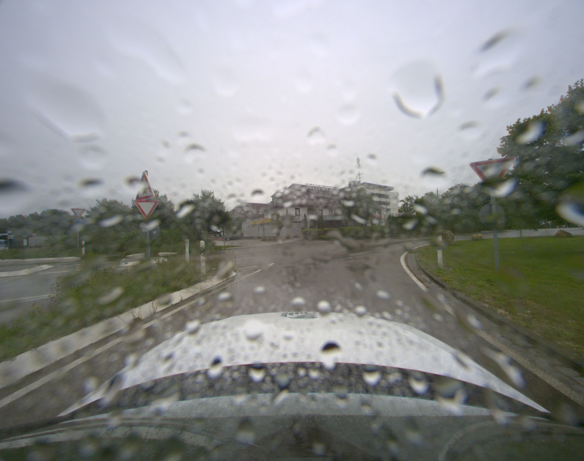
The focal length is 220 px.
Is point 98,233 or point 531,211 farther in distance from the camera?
point 98,233

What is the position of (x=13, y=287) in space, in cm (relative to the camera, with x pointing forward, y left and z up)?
(851, 1101, -224)

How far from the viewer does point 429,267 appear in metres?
7.11

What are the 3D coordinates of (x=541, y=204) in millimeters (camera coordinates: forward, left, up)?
(7647, -8573, 872)

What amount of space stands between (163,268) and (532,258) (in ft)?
39.3

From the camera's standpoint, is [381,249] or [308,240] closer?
[381,249]

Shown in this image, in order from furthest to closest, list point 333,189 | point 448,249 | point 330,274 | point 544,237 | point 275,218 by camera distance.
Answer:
point 333,189 > point 275,218 > point 544,237 > point 448,249 > point 330,274

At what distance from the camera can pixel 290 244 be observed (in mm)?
23217

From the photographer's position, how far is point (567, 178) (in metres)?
6.81

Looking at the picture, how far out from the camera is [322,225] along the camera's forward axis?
128ft

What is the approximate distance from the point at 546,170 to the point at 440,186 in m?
5.24

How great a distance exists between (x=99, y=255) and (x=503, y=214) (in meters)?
29.4

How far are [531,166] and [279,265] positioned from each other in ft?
31.0

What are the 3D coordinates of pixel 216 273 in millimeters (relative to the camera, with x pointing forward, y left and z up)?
(7168, 2606, -1434)

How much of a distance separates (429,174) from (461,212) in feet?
124

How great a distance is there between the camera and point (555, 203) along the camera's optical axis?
822 cm

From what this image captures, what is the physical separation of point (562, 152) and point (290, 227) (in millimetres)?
32888

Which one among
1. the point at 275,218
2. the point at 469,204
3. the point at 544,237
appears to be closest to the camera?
the point at 544,237

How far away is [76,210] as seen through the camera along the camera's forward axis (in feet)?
56.4

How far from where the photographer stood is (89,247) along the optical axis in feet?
67.3

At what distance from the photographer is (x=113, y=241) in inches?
841

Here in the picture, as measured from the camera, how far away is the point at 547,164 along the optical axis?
26.3 feet

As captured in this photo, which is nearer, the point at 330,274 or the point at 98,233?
the point at 330,274
